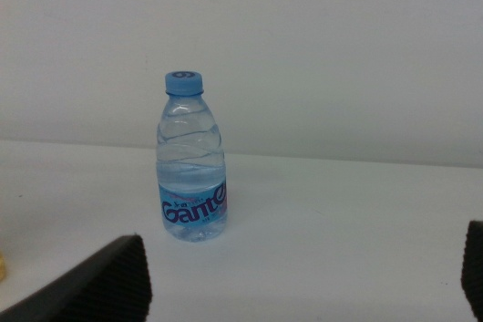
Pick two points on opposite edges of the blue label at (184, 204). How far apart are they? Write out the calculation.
True size ≈ 6.5 cm
Opposite edges: (161, 206), (226, 203)
Apparent size = √((226 - 161)² + (206 - 203)²) = 65 px
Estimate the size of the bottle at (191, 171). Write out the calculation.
True size ≈ 17.1 cm
Opposite edges: (187, 71), (194, 241)
Apparent size = √((194 - 187)² + (241 - 71)²) = 170 px
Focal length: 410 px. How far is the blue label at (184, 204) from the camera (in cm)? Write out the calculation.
Distance from the camera = focal length × true size / apparent size = 410 × 6.5 / 65 = 41.0 cm
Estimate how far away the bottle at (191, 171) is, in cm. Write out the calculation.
Distance from the camera = focal length × true size / apparent size = 410 × 17.1 / 170 = 41.2 cm
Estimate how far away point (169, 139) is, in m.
0.387
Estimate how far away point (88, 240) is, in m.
0.417
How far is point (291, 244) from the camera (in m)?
0.432
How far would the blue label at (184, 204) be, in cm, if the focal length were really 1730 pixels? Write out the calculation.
Distance from the camera = focal length × true size / apparent size = 1730 × 6.5 / 65 = 173.0 cm
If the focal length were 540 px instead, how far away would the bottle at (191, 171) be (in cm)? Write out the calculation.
Distance from the camera = focal length × true size / apparent size = 540 × 17.1 / 170 = 54.3 cm
